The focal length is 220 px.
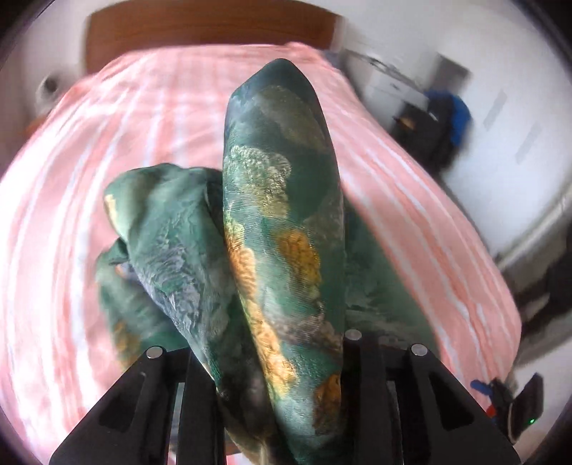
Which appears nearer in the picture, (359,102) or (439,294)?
(439,294)

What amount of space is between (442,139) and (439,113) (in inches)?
8.85

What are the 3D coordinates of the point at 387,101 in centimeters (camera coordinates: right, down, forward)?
(86.6, -114.9, 144.3)

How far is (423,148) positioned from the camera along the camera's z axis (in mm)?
1470

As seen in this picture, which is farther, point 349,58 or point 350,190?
point 349,58

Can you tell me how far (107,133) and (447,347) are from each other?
1.000 m

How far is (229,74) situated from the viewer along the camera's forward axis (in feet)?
2.854

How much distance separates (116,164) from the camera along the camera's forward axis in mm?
383

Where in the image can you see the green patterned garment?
[282,250]

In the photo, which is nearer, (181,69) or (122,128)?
(122,128)

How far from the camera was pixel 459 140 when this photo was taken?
4.401 feet

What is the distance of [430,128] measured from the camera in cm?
133.7

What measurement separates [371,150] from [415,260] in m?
0.443

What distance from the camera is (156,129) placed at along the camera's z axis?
1.635ft

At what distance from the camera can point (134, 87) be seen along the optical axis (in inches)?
25.53

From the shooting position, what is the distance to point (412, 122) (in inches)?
59.22

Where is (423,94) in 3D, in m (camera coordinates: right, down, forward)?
(1.246, -1.289, 1.375)

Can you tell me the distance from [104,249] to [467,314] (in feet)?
2.459

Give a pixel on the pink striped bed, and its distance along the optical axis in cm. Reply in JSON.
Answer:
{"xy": [411, 214], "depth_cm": 51.8}
